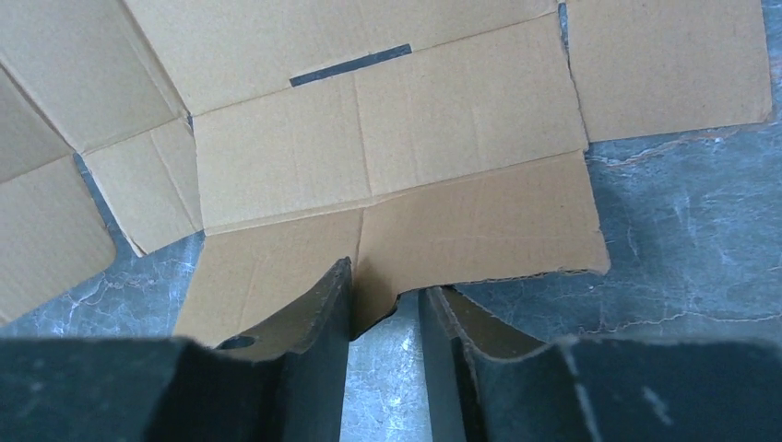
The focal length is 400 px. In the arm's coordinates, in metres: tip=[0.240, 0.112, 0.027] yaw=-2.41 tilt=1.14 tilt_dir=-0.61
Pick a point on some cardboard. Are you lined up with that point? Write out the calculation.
Cardboard: at (400, 165)
Going straight down, the gripper lands at: (384, 267)
Gap right in the image ≈ 0.001 m
Gap up in the image ≈ 0.043 m
Image right, in the arm's axes = (cos(yaw), sin(yaw)) = (cos(-2.41), sin(-2.41)) = (-0.744, -0.668)
Image up, in the arm's axes = (-sin(yaw), cos(yaw)) = (0.668, -0.744)
Move = gap right * image right + gap up * image up = 0.001 * (-0.744, -0.668) + 0.043 * (0.668, -0.744) = (0.028, -0.033) m
Goal = tip + move = (0.240, 0.112) + (0.028, -0.033) = (0.268, 0.079) m
Length of the move = sqrt(0.028^2 + (-0.033)^2) = 0.043 m
Lined up (within 0.02 m)? 0.043 >= 0.02, so no
